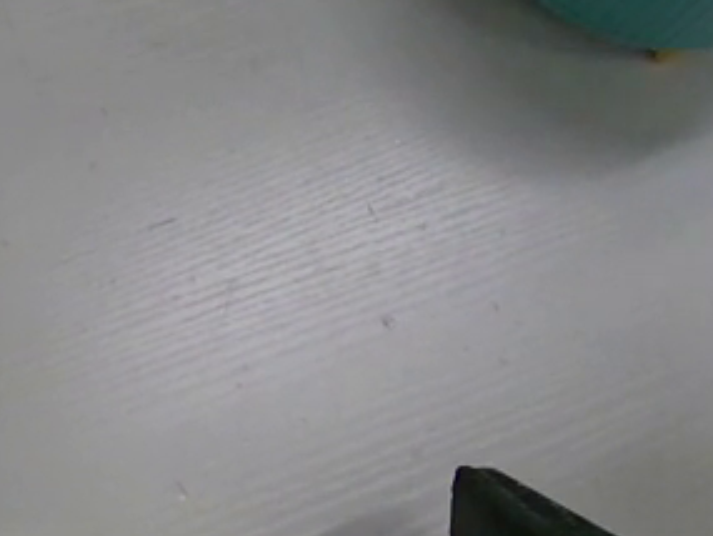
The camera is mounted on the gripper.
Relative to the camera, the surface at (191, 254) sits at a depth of 0.324 m.
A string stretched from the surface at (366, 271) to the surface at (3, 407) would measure 0.128 m.
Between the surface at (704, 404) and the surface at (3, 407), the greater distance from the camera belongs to the surface at (704, 404).
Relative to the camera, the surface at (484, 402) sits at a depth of 0.335 m.
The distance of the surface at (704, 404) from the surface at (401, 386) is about 0.107 m.
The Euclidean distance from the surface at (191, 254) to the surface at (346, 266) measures 0.053 m.
